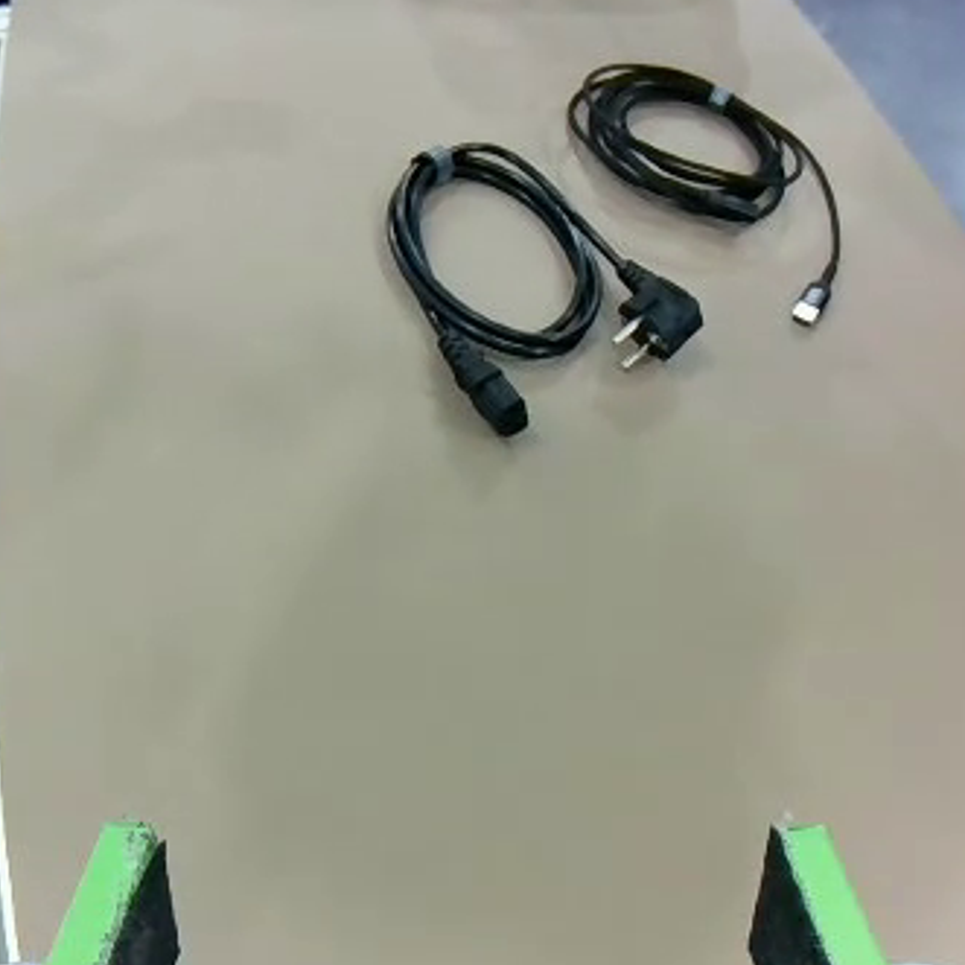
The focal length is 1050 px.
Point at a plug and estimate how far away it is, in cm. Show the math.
Location: (663, 313)
Endpoints: (621, 315), (700, 322)
Size in pixels = sqrt((700 - 621)^2 + (322 - 315)^2) = 79 px
Physical size ≈ 4.0 cm
Depth = focal length * physical size / size in pixels = 1050 * 4.0 / 79 = 53.2 cm
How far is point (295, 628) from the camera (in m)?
0.433
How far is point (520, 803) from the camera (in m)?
0.407
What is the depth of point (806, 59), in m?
0.677
